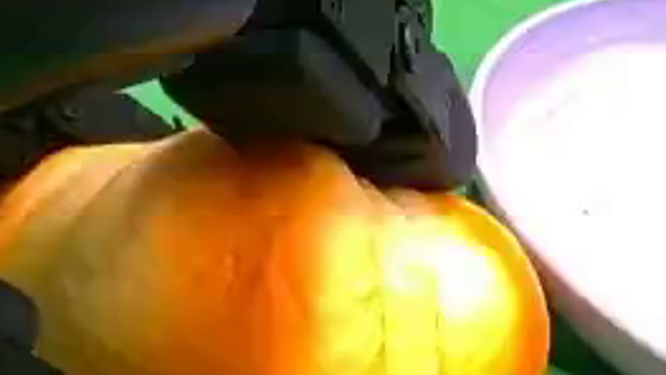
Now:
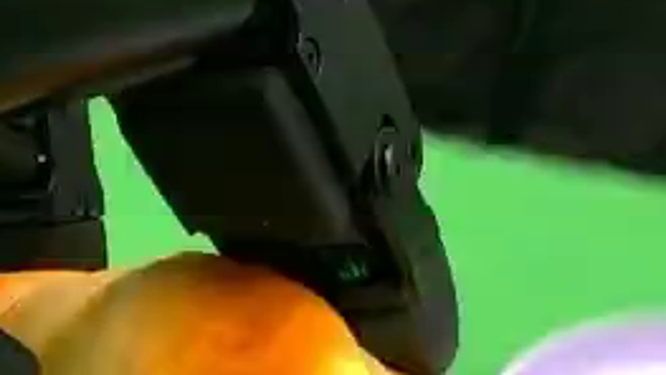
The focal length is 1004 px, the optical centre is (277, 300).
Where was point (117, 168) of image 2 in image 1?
out of view
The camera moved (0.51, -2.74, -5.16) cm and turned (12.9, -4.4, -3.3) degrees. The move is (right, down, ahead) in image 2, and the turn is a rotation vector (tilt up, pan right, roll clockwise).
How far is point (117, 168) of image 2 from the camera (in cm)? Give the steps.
Same point in image 1: out of view, so can't triangulate
Depth ≈ 49.4 cm
